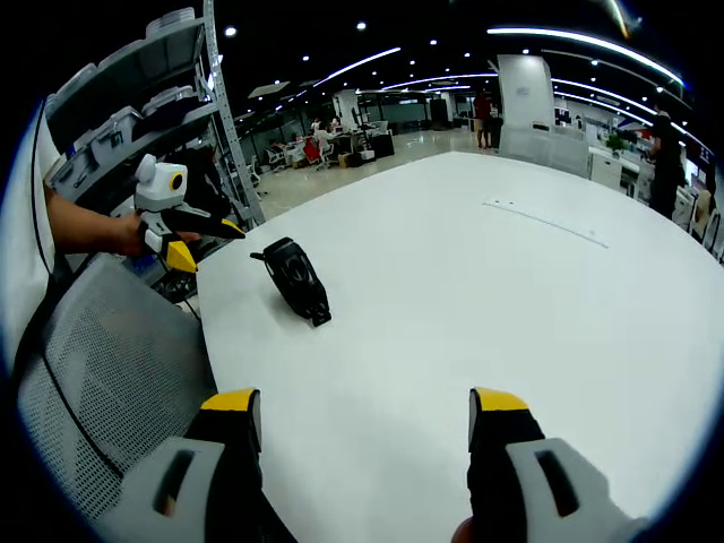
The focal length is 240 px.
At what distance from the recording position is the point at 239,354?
256mm

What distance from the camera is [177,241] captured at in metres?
0.212

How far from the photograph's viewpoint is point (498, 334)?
0.214 metres

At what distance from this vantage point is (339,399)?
0.642 ft

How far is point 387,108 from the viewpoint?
5.003 m

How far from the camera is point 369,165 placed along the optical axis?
3992 mm

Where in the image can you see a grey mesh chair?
(108, 375)

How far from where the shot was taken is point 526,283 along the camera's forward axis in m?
0.258

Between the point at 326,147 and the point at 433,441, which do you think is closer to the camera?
the point at 433,441

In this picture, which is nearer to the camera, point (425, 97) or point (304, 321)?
point (304, 321)

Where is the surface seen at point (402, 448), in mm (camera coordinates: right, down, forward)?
(28, 131, 151)

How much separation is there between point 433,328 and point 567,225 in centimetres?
38.1

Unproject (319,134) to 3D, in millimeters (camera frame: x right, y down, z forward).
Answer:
(-958, -3006, 4212)

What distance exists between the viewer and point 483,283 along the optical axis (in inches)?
10.88

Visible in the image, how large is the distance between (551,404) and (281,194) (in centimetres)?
423.2

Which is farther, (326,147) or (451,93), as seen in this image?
(451,93)

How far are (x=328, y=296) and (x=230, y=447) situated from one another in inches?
10.04

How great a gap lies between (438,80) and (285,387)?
291.12 inches
